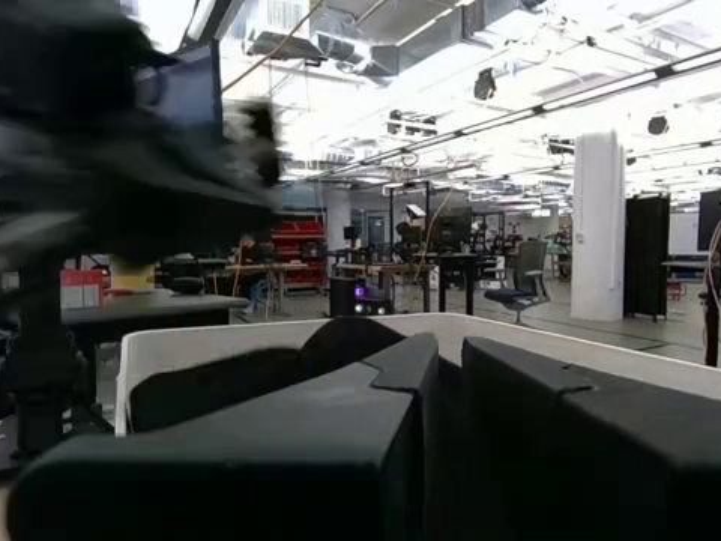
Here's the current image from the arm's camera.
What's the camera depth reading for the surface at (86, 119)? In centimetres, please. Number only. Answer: 24.4
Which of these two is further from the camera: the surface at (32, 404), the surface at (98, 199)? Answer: surface at (32, 404)
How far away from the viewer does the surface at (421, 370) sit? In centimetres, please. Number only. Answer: 8.0
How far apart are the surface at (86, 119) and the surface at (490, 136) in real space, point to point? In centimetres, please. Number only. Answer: 572.4
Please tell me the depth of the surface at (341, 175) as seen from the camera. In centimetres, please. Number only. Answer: 564.0
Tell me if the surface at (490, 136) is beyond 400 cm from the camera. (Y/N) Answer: Y
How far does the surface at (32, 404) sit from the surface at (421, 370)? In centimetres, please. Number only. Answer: 70.0
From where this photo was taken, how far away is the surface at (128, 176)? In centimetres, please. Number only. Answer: 21.5
